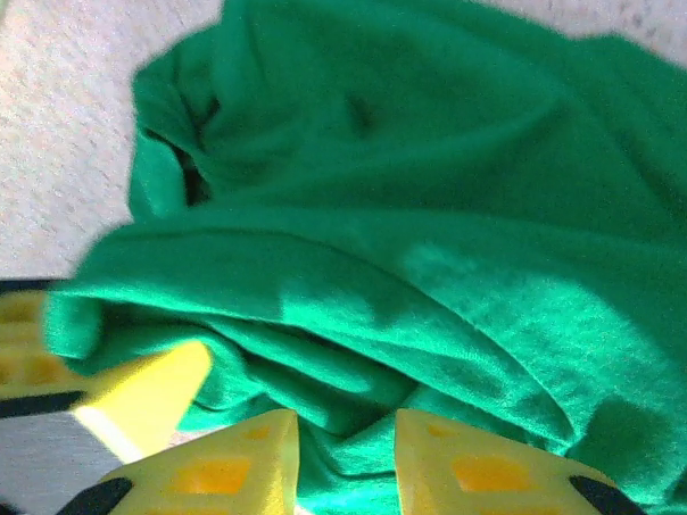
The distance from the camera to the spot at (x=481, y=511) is 0.057 meters.
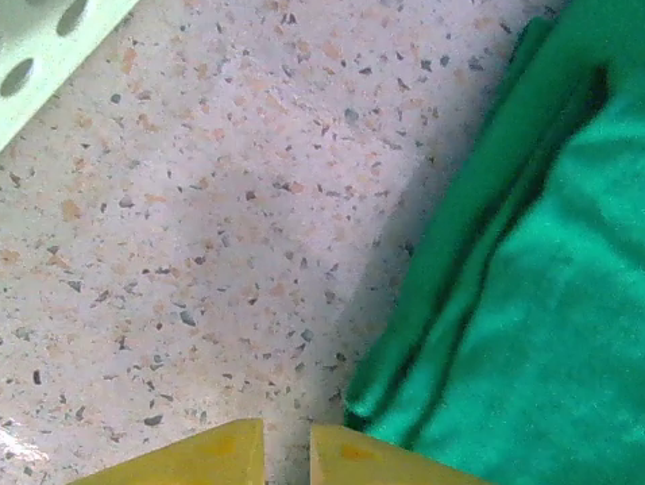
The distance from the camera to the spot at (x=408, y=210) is 0.129 meters.
